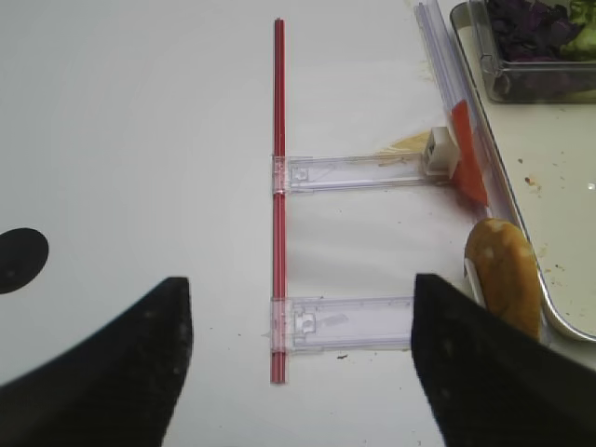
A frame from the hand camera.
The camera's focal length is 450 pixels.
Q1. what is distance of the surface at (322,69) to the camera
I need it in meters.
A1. 0.483 m

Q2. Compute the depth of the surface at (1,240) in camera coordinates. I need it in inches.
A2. 15.3 in

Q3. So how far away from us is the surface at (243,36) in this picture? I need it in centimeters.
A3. 52.0 cm

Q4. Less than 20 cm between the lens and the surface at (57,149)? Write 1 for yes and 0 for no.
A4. 0

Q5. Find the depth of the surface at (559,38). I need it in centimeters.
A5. 45.2 cm

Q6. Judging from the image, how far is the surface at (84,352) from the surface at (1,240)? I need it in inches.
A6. 14.7 in

